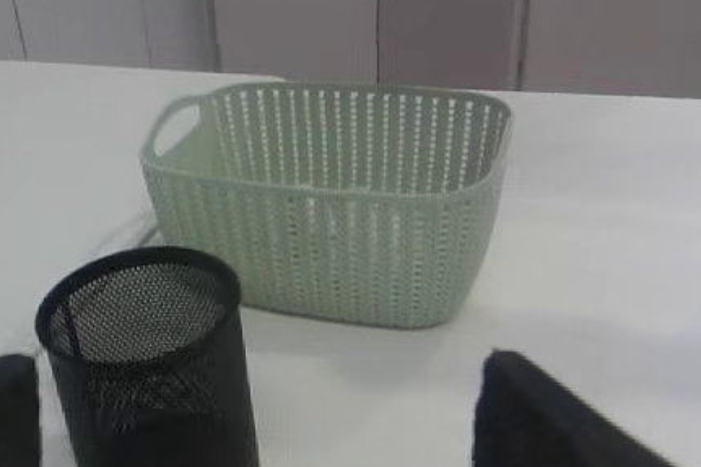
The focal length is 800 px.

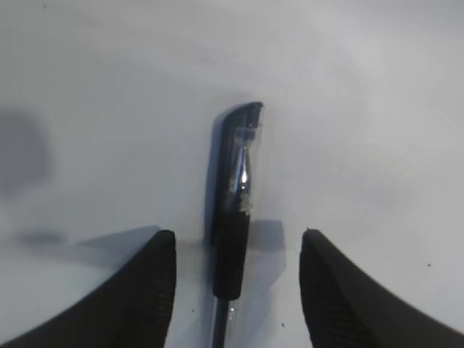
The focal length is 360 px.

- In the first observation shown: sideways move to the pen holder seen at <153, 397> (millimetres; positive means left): +37
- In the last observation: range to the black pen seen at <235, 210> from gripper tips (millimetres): 16
